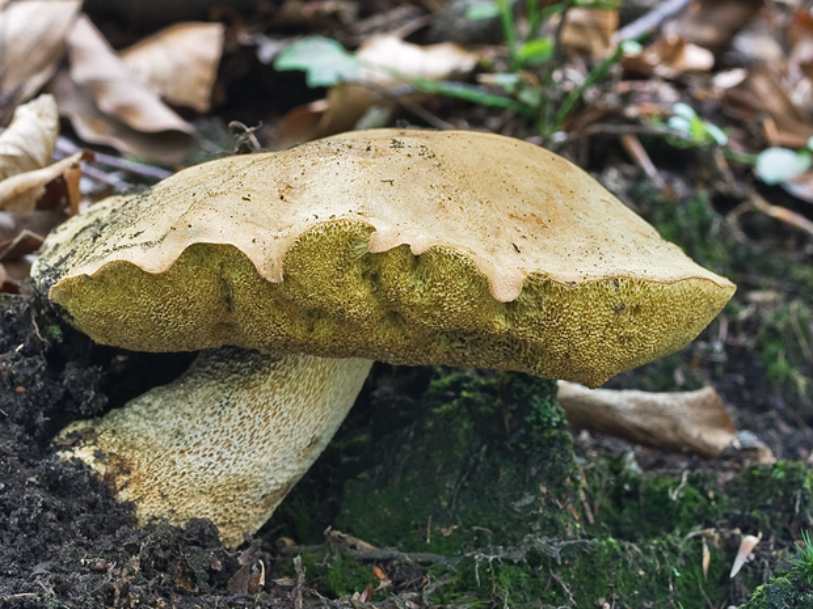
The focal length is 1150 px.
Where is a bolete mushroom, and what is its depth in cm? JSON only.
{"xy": [349, 297], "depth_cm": 18.4}
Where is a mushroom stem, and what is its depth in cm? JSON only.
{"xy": [222, 436], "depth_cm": 21.3}
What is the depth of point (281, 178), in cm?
19.1
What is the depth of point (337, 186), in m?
0.186
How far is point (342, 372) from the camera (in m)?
0.220
